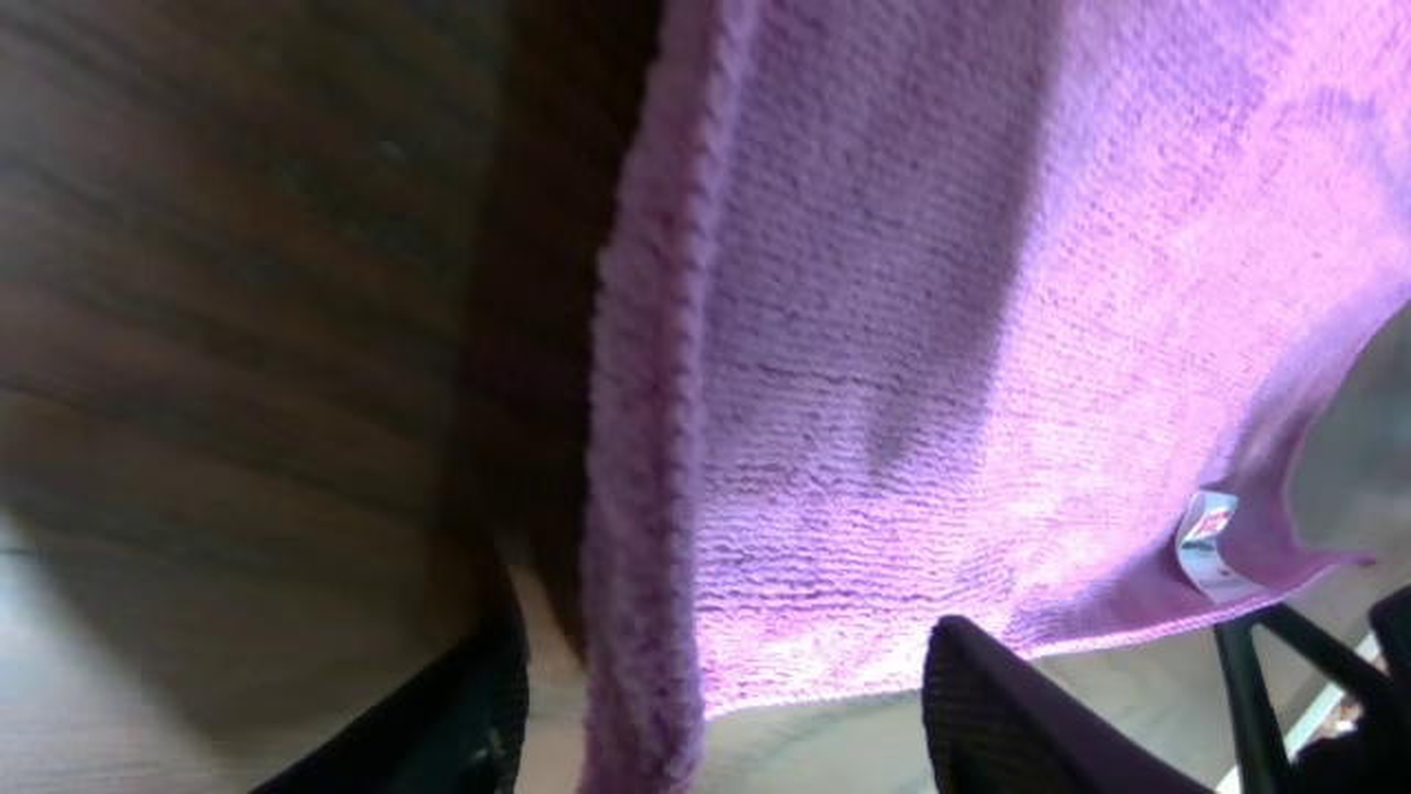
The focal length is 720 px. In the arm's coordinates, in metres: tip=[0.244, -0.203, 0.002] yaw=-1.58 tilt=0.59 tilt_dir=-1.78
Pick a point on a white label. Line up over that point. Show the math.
White label: pixel (1213, 574)
Where the gripper would land: (670, 608)
Gap right in the image ≈ 0.177 m
Gap up in the image ≈ -0.077 m, ignoring height (the point only appears above the landing spot because of the viewpoint)
Image right, in the arm's axes = (cos(yaw), sin(yaw)) = (cos(-1.58), sin(-1.58)) = (-0.009, -1.000)
Image up, in the arm's axes = (-sin(yaw), cos(yaw)) = (1.000, -0.009)
Move = gap right × image right + gap up × image up = 0.177 × (-0.009, -1.000) + (-0.077) × (1.000, -0.009) = (-0.079, -0.176) m
New position = tip + move = (0.244, -0.203) + (-0.079, -0.176) = (0.165, -0.379) m
Distance to move = √((-0.079)² + (-0.176)²) = 0.193 m
Lined up before moving (within 0.02 m)? 0.193 ≥ 0.02, so no
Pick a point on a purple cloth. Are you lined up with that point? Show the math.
Purple cloth: pixel (1006, 256)
Where the gripper would land: (670, 608)
Gap right in the image ≈ 0.063 m
Gap up in the image ≈ 0.039 m
Image right, in the arm's axes = (cos(yaw), sin(yaw)) = (cos(-1.58), sin(-1.58)) = (-0.009, -1.000)
Image up, in the arm's axes = (-sin(yaw), cos(yaw)) = (1.000, -0.009)
Move = gap right × image right + gap up × image up = 0.063 × (-0.009, -1.000) + 0.039 × (1.000, -0.009) = (0.038, -0.063) m
New position = tip + move = (0.244, -0.203) + (0.038, -0.063) = (0.282, -0.266) m
Distance to move = √(0.038² + (-0.063)²) = 0.074 m
Lined up (within 0.02 m)? 0.074 ≥ 0.02, so no
